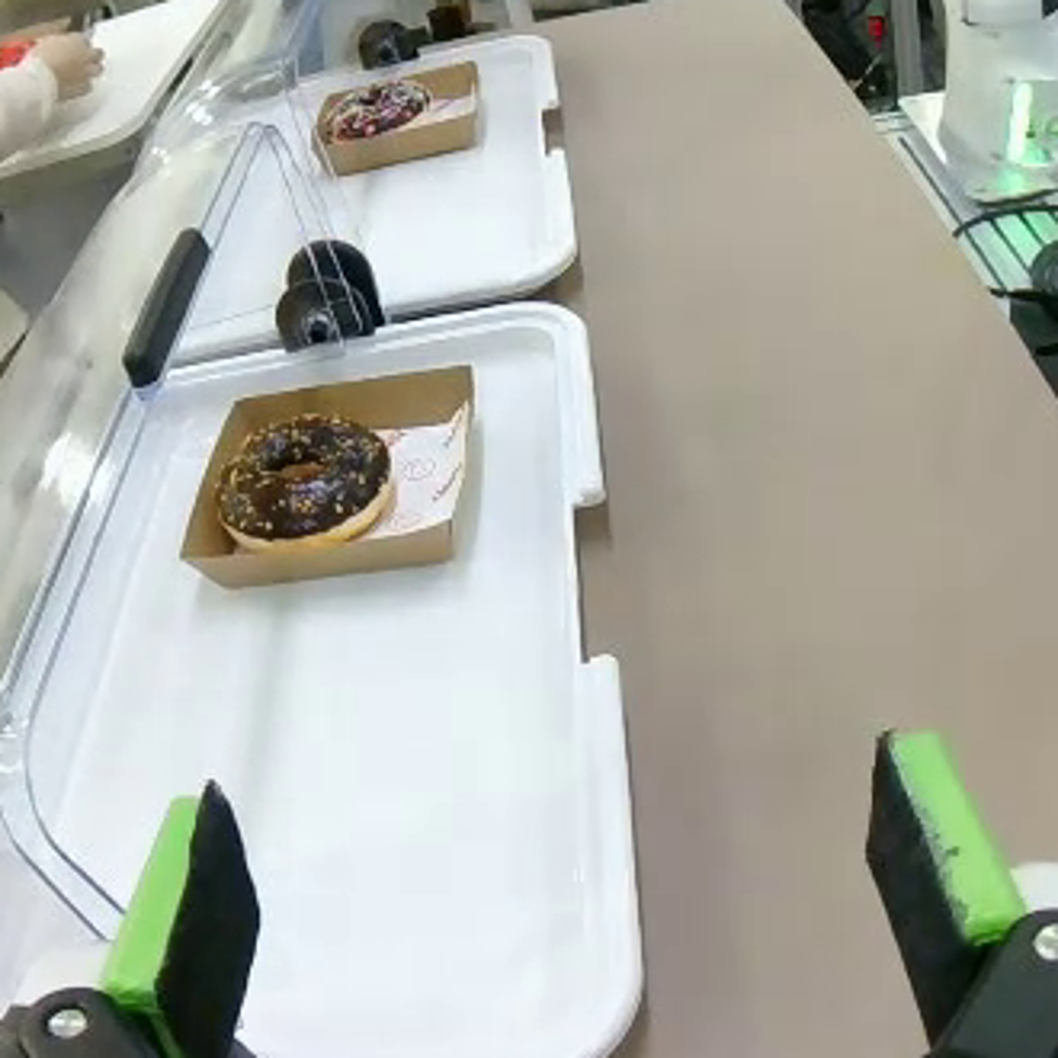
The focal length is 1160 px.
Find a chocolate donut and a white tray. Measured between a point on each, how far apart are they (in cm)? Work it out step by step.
Chocolate donut: pixel (306, 482), depth ≈ 58.8 cm
White tray: pixel (405, 735), depth ≈ 48.3 cm
Offset across the image ≈ 11.8 cm
Depth offset = 58.8 - 48.3 = 10.5 cm
Straight-line distance = √(offset across the image² + depth offset²) = √(11.8² + 10.5²) = 15.8 cm
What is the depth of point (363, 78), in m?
1.060
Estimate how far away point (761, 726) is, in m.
0.448
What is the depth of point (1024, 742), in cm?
40.9
